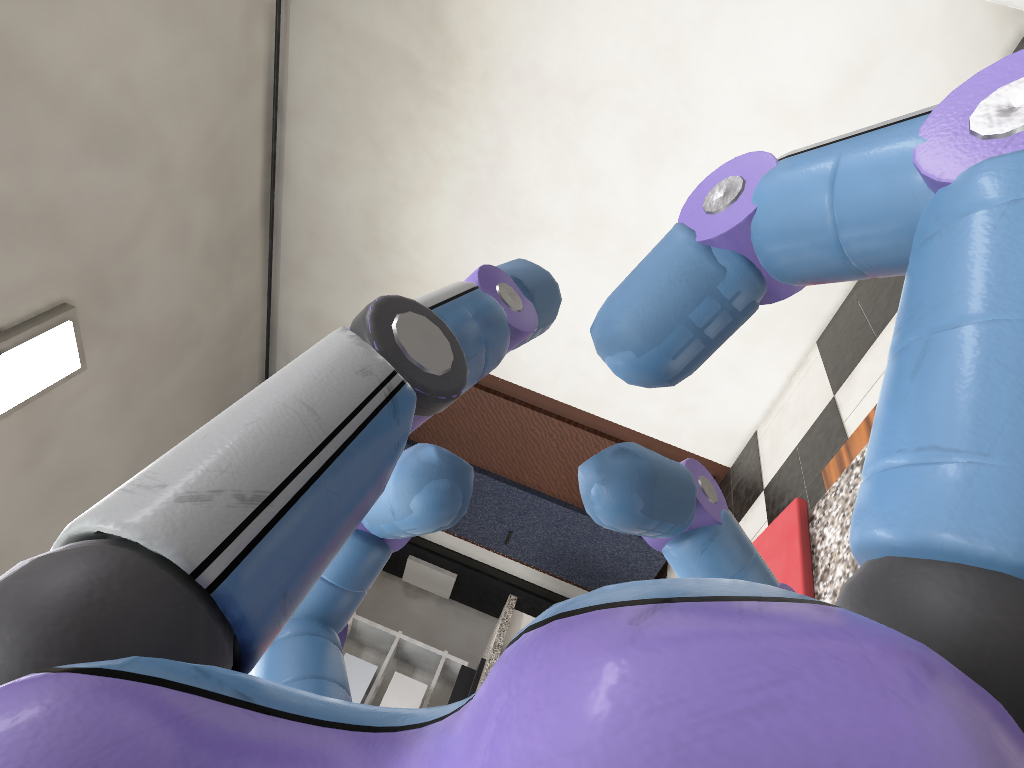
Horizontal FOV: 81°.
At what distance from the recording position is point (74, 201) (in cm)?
215.3

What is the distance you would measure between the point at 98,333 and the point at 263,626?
117.14 inches

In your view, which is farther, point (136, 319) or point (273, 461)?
point (136, 319)

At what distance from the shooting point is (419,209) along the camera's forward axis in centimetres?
316.7

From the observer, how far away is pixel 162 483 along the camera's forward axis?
0.201 feet

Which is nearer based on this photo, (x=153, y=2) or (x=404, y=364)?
(x=404, y=364)

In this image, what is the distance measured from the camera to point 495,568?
177.79 inches

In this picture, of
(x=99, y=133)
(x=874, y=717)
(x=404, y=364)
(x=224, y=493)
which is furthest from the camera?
(x=99, y=133)

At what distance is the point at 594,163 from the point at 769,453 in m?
1.68

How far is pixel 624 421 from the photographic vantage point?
3.53m

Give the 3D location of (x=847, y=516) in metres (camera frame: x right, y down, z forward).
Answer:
(0.374, 0.148, 0.668)

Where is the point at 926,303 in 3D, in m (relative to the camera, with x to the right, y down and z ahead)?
(0.045, -0.009, 0.065)

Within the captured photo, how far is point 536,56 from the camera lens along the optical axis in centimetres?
264.3

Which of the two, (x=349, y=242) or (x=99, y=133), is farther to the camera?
(x=349, y=242)

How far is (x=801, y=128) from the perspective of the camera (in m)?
2.52

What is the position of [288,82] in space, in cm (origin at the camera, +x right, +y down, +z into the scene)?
(-111.8, -150.8, 299.6)

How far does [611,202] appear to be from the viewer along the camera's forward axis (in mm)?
2888

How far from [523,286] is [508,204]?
3.01 meters

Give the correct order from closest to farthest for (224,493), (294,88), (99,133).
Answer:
(224,493) < (99,133) < (294,88)

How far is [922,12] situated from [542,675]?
3018 millimetres

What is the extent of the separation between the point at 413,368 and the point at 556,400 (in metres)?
3.49

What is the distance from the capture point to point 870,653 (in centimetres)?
3.0

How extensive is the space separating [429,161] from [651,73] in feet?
3.71
